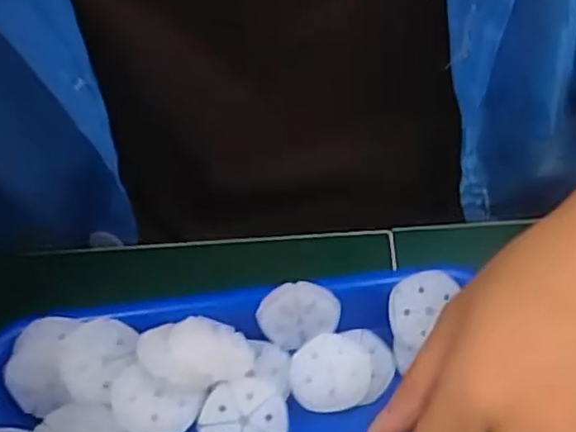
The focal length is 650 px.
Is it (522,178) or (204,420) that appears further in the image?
(522,178)

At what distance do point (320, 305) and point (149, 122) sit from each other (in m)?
0.113

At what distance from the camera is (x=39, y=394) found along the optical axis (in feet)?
1.010

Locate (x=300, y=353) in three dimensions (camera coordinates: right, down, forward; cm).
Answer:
(0.6, 6.6, 30.9)

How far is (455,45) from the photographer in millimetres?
275

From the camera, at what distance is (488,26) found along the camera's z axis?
0.255 meters

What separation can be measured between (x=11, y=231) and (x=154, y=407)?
13.2 centimetres

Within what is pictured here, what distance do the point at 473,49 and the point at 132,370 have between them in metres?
0.205

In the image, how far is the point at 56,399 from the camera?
0.310m

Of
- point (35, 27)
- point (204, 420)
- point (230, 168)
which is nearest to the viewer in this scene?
point (35, 27)

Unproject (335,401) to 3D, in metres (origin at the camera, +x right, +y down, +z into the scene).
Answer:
(0.022, 0.085, 0.289)

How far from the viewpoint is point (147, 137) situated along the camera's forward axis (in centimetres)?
32.2

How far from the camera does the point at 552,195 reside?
1.191 ft

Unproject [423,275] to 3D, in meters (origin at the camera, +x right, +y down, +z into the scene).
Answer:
(0.066, 0.029, 0.306)

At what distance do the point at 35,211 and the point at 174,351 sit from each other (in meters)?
0.110

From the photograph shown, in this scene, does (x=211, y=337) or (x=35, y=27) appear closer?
(x=35, y=27)

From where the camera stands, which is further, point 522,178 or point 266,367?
point 522,178

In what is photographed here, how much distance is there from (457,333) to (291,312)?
9.6 cm

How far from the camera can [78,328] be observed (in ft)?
1.004

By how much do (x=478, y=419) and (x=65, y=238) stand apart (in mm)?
250

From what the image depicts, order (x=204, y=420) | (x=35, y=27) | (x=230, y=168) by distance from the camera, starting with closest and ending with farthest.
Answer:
(x=35, y=27), (x=204, y=420), (x=230, y=168)

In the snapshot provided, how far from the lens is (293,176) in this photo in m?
0.348

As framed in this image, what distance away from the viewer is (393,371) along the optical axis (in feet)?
0.999
